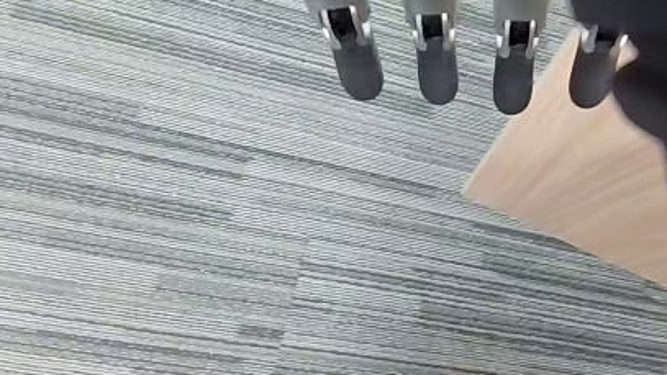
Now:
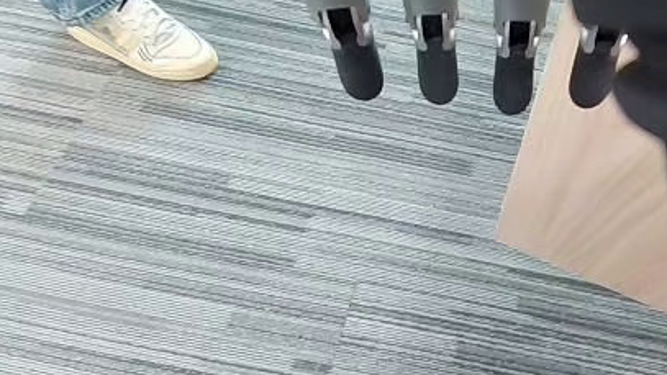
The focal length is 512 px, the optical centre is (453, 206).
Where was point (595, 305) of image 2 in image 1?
[559, 260]
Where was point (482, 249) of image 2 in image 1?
[446, 202]
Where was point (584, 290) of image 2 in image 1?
[548, 246]
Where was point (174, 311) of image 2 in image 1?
[86, 274]
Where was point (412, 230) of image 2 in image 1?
[367, 179]
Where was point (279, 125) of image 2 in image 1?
[198, 44]
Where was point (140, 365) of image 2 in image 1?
[49, 338]
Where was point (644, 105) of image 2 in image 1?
on the gripper
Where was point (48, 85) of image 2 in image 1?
out of view
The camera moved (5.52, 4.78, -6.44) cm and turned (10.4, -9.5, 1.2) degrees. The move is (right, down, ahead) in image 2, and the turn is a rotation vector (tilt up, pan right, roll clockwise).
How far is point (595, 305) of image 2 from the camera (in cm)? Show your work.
Same point in image 1: (559, 260)
Lens distortion: small
Without the rotation = (559, 260) rotated by (-10.4, 9.5, -1.2) degrees = (660, 359)
Shift in x = 660 − 595 = 65 px
Pixels from centre = 660 − 453 = 207 px
Depth = (focal length × move right − pixels from centre × move ahead) / shift = (512 × 5.52 − 207 × (-6.44)) / 65 = (2826.24 − (-1333.08)) / 65 = 4159.32 / 65 = 64.0 cm
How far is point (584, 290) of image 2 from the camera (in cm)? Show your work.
Same point in image 1: (548, 246)
Lens distortion: small
Without the rotation = (548, 246) rotated by (-10.4, 9.5, -1.2) degrees = (646, 343)
Shift in x = 646 − 584 = 62 px
Pixels from centre = 646 − 453 = 193 px
Depth = (focal length × move right − pixels from centre × move ahead) / shift = (512 × 5.52 − 193 × (-6.44)) / 62 = (2826.24 − (-1242.92)) / 62 = 4069.16 / 62 = 65.6 cm
